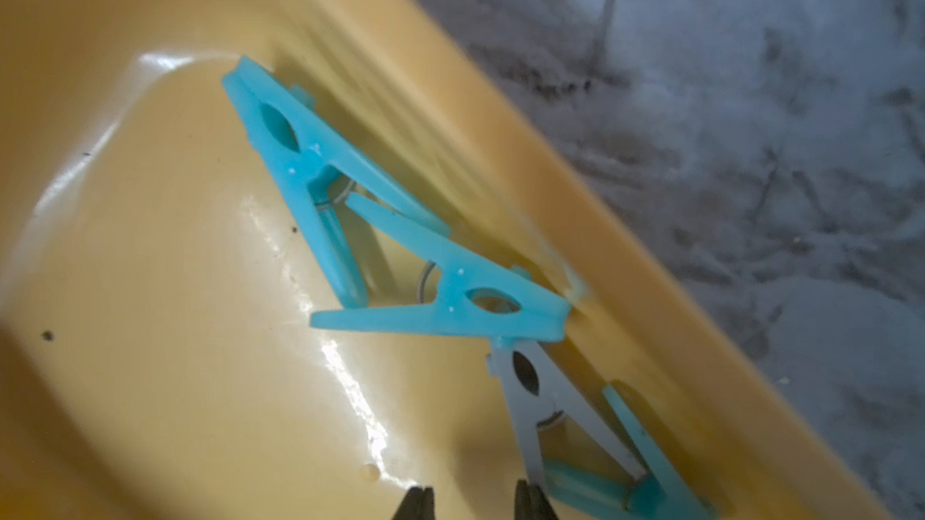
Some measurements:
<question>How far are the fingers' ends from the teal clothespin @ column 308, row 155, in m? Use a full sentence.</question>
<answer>Measured at the fingertips, my distance to the teal clothespin @ column 308, row 155 is 0.086 m.</answer>
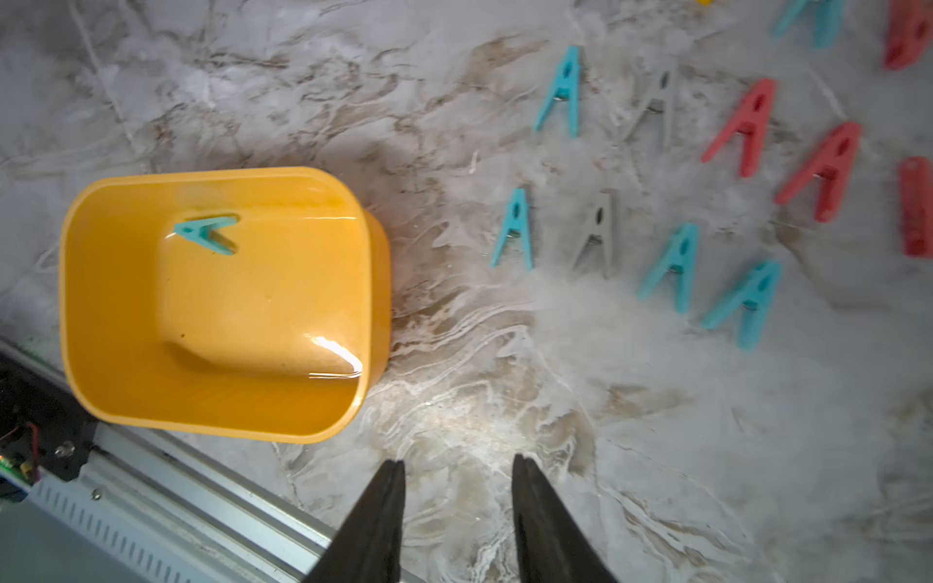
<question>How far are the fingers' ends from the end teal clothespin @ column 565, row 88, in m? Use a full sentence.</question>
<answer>Measured at the fingertips, my distance to the end teal clothespin @ column 565, row 88 is 0.235 m.</answer>
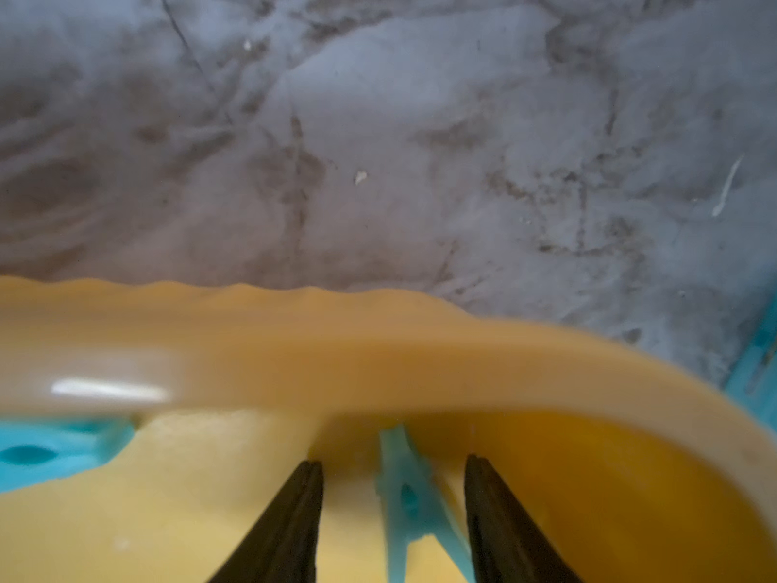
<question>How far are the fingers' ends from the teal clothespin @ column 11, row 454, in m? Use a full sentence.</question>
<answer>Measured at the fingertips, my distance to the teal clothespin @ column 11, row 454 is 0.090 m.</answer>
